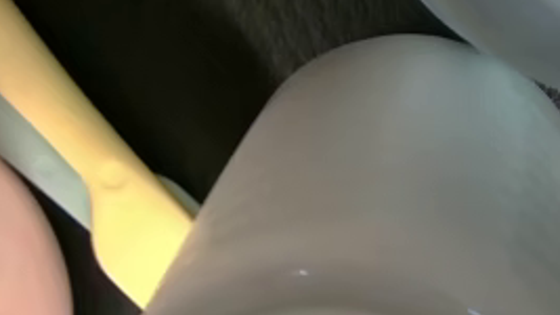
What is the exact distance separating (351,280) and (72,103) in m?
0.107

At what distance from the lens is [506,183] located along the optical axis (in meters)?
0.089

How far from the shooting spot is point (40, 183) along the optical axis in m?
0.164

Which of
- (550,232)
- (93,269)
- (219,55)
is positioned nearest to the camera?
(550,232)

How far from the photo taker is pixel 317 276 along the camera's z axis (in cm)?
7.0

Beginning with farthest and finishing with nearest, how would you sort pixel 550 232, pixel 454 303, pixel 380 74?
pixel 380 74 → pixel 550 232 → pixel 454 303

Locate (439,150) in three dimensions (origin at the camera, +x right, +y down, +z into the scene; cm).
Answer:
(2.1, -0.1, 8.9)

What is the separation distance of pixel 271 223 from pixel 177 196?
8.3 centimetres

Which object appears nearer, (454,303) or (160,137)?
(454,303)

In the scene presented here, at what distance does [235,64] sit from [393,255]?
9.0 centimetres

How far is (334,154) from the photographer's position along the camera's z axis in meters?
0.089

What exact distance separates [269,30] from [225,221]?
0.072 metres

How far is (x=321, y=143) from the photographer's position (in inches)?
3.65

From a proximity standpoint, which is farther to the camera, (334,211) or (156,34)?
(156,34)

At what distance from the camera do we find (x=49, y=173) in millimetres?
162

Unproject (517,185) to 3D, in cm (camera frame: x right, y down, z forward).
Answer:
(3.3, 0.4, 9.1)

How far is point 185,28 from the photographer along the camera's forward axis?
153 mm

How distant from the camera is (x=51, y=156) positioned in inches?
6.33

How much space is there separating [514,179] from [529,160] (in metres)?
0.011

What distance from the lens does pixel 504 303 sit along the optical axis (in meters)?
0.069

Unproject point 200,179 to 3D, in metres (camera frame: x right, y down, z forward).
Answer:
(-0.018, 0.005, 0.164)

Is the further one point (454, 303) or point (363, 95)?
point (363, 95)

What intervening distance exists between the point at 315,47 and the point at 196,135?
3.5 cm
